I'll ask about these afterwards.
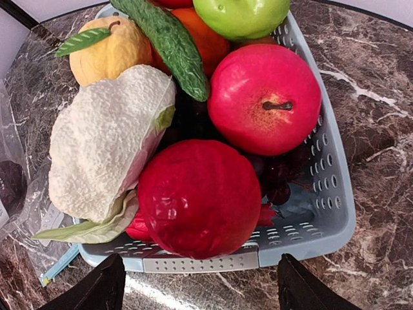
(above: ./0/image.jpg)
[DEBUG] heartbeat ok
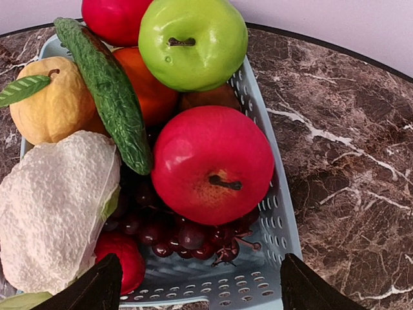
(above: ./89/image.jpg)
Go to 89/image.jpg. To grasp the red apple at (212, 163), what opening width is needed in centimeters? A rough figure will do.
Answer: 7 cm
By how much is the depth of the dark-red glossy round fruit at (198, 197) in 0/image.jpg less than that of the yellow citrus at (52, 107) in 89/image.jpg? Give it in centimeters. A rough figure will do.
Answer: 3 cm
